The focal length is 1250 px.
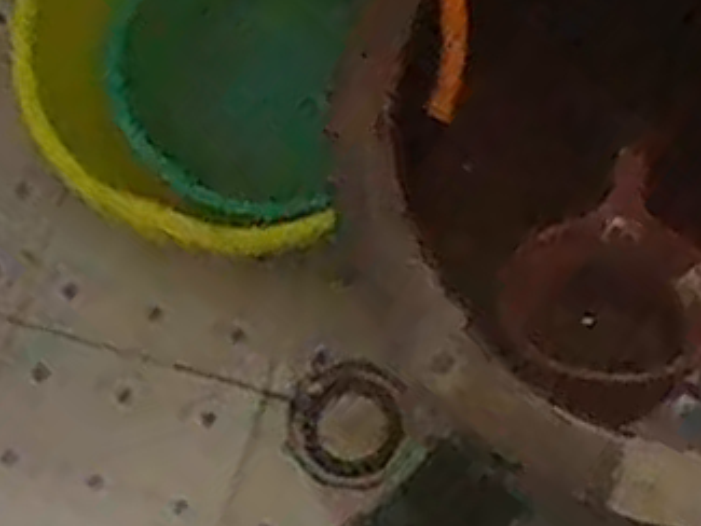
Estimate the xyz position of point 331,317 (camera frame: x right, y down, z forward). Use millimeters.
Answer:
(-20, 60, 1370)

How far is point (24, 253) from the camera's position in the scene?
1.454 m

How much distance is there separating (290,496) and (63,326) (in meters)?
0.317

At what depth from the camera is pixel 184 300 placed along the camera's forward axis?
1404mm

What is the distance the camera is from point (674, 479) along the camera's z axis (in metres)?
0.791

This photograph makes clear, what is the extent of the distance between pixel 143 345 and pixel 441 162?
0.455m

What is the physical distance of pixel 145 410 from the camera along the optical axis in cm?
138.0

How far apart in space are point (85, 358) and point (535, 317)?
23.28 inches

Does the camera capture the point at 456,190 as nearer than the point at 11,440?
Yes

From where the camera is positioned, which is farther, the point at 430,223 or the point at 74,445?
the point at 74,445

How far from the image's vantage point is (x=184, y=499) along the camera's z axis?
4.436 feet

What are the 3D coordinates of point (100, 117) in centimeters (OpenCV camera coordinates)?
(-25.8, -15.1, 133.1)

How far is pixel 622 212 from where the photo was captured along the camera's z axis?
3.302 feet

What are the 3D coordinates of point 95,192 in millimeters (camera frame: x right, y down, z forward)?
(-247, -68, 1256)

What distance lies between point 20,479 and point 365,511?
0.372m

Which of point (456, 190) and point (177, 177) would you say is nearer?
point (456, 190)

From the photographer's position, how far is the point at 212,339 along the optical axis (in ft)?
4.576

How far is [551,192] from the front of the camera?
43.60 inches

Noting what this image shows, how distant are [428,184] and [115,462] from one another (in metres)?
0.497

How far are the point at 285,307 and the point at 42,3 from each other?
15.71 inches

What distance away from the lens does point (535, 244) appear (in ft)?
3.304
